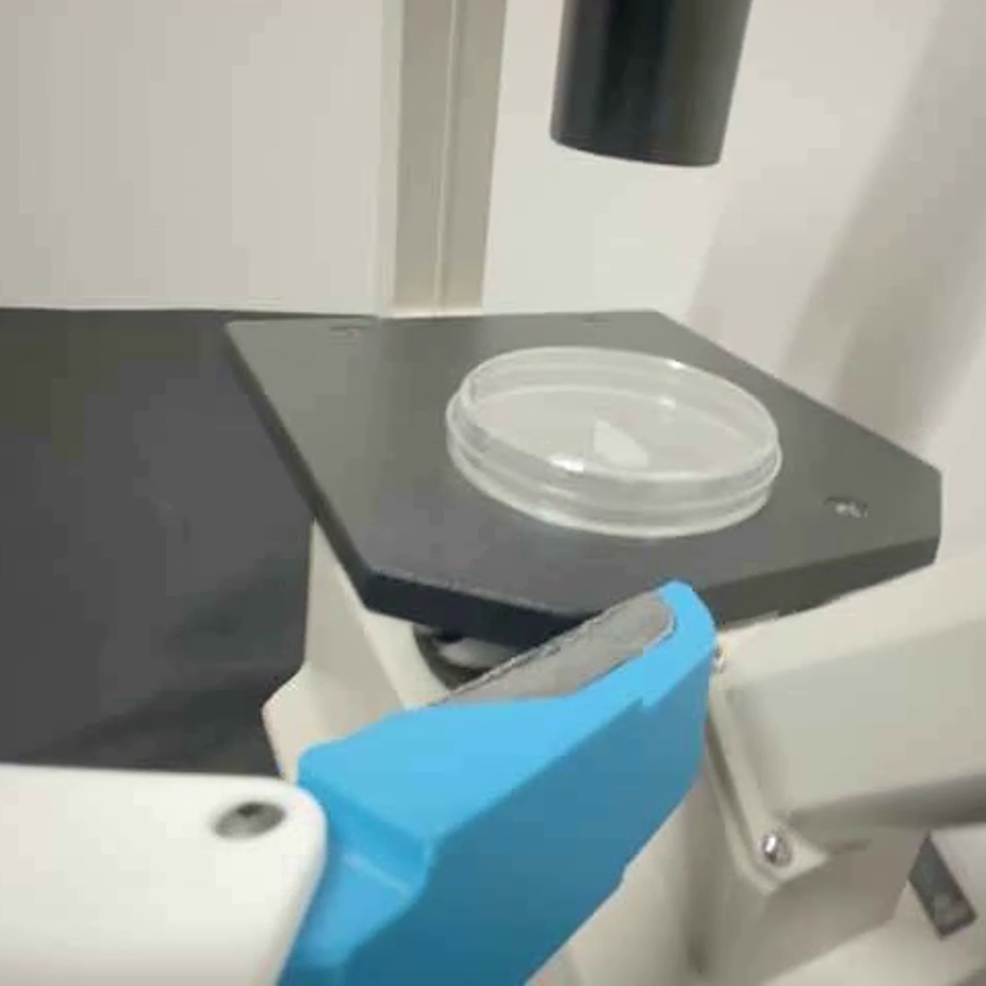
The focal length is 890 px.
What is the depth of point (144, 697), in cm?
42.0
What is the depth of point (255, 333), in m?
0.308
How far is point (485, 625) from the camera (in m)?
0.187
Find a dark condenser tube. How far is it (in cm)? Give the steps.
Position in the image: (650, 85)
Edge pixels: (559, 67), (735, 85)
Span in the image = √((735 − 559)² + (85 − 67)²) = 177 px
Actual span ≈ 4.4 cm
Distance from the camera = focal length × actual span ÷ span in the image = 890 × 4.4 ÷ 177 = 22.1 cm
